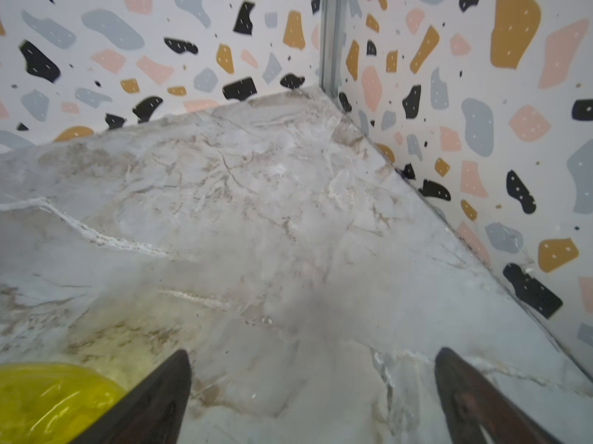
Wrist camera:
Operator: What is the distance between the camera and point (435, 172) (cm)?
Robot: Looks like 32.5cm.
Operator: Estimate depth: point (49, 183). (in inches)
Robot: Depth: 12.7in.
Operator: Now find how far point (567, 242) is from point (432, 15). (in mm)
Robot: 257mm or so.
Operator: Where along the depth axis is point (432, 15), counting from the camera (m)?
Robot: Roughly 0.265m.
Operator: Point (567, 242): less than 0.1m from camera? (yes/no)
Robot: no
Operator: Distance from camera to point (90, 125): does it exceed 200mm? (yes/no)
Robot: yes
